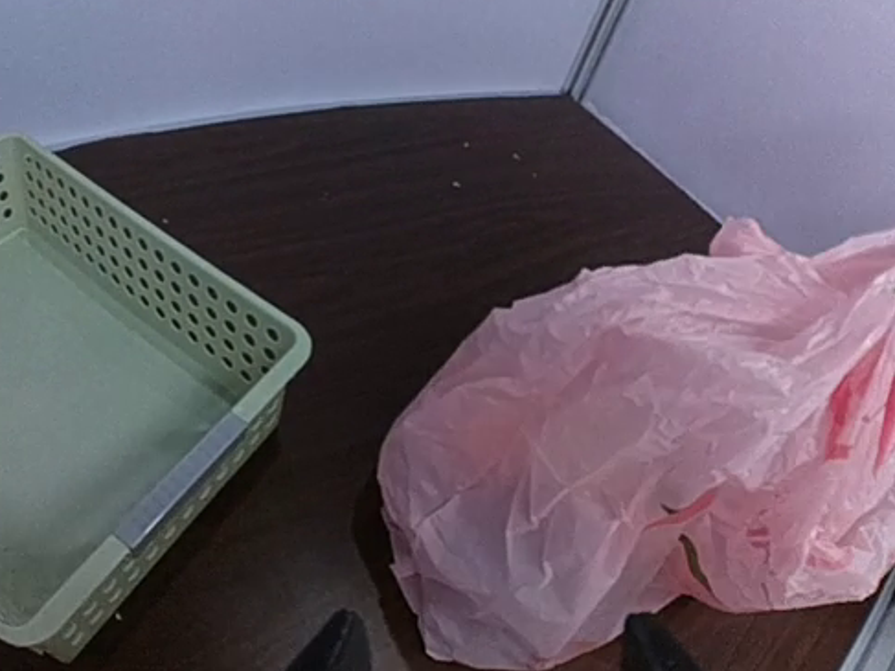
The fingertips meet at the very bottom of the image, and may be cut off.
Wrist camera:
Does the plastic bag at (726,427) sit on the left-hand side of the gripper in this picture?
No.
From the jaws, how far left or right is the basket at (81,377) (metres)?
Left: 0.25 metres.
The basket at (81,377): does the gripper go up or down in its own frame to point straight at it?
Down.
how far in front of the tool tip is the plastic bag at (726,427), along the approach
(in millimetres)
99 millimetres.
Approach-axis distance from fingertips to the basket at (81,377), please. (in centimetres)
21 centimetres.
